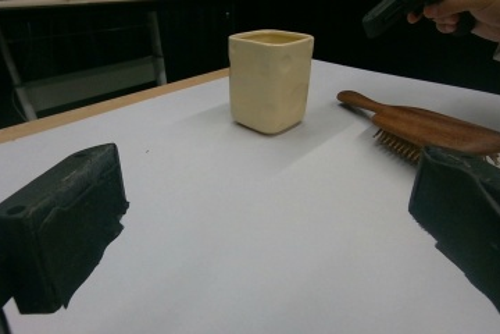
Q1. Hey, how wide's the cream square cup seen at <271, 80>? Round it.
A1. about 10 centimeters

Q2. Please estimate how far the brown wooden hairbrush seen at <432, 128> lies from the cream square cup seen at <271, 80>. Round it.
A2. about 18 centimeters

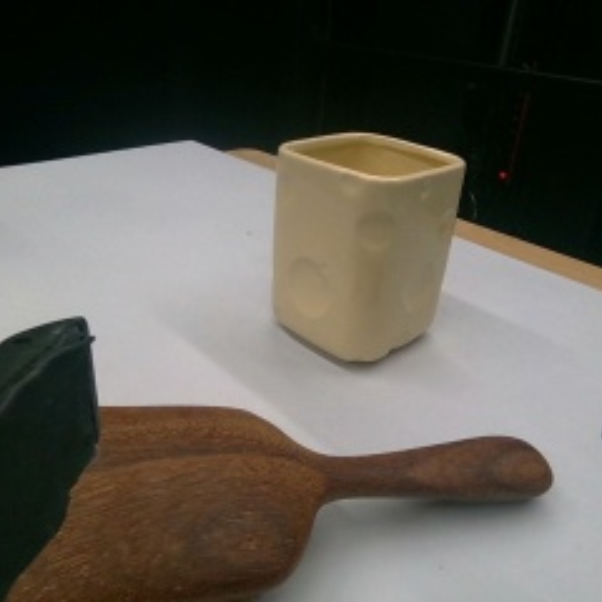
Q3. Hey, how wide's the cup seen at <367, 244>? Round it.
A3. about 10 centimeters

Q4. Please estimate how far the cup seen at <367, 244> lies from the brush seen at <242, 495>. Round it.
A4. about 14 centimeters

